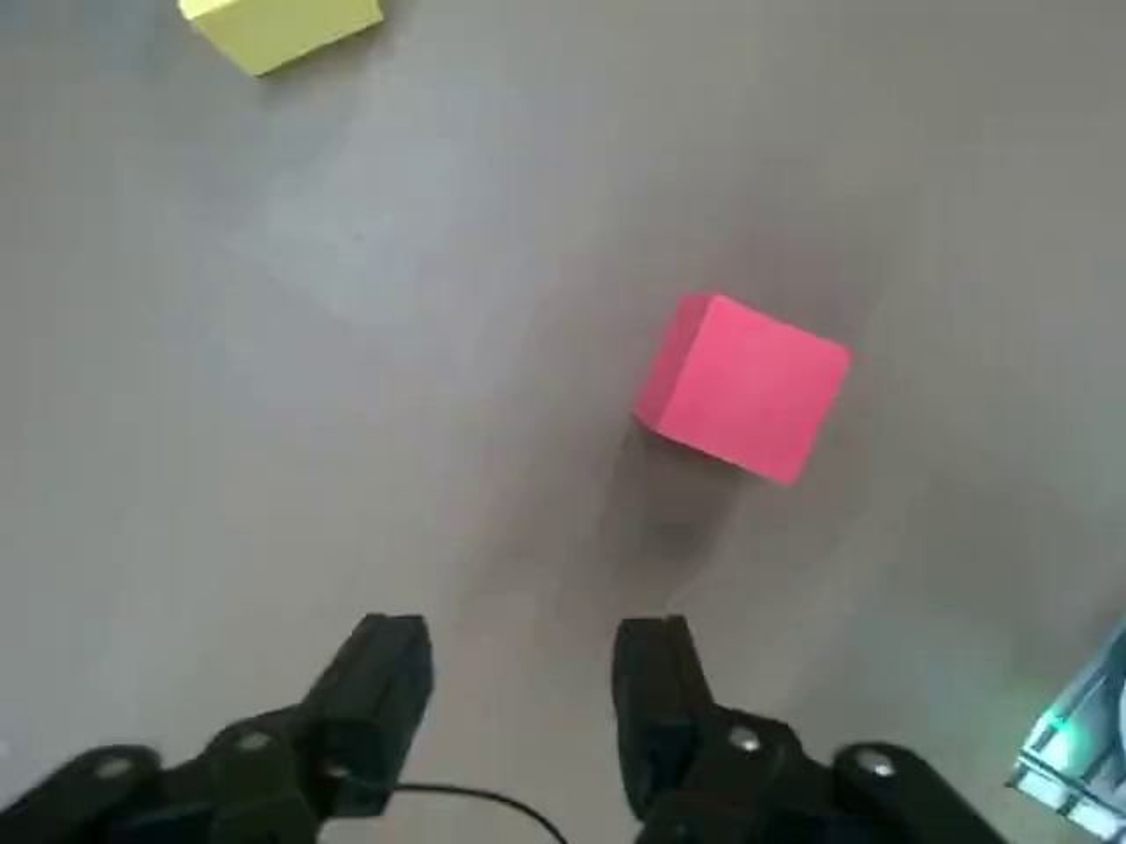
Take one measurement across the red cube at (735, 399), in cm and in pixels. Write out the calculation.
Physical size ≈ 5.8 cm
Endpoints: (711, 456), (770, 317)
Size in the image = √((770 − 711)² + (456 − 317)²) = 151 px
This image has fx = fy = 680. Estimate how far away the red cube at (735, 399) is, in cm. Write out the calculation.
Depth = focal length × physical size / size in the image = 680 × 5.8 / 151 = 26.1 cm
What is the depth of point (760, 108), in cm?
30.3
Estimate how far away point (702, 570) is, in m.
0.340
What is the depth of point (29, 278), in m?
0.292
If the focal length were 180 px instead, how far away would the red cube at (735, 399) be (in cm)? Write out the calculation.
Depth = focal length × physical size / size in the image = 180 × 5.8 / 151 = 6.9 cm
